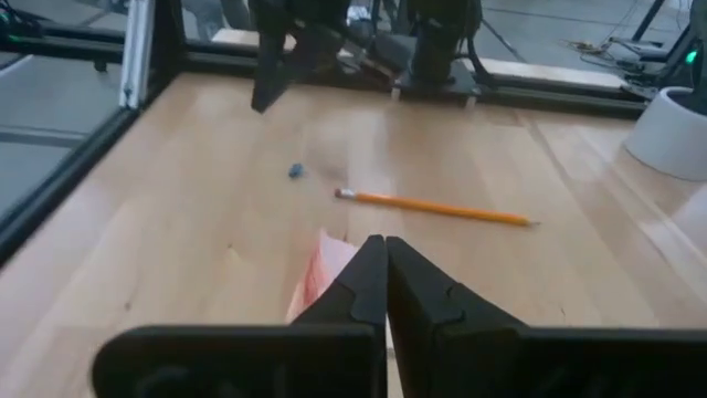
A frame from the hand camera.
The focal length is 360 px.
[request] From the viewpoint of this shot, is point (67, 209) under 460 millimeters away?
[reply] yes
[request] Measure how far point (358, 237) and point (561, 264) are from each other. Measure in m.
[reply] 0.172 meters
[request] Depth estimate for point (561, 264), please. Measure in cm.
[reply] 29.8 centimeters
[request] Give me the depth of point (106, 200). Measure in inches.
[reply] 11.7 inches
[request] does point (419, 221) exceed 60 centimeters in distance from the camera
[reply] no
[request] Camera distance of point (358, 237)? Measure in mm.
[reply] 295 millimeters
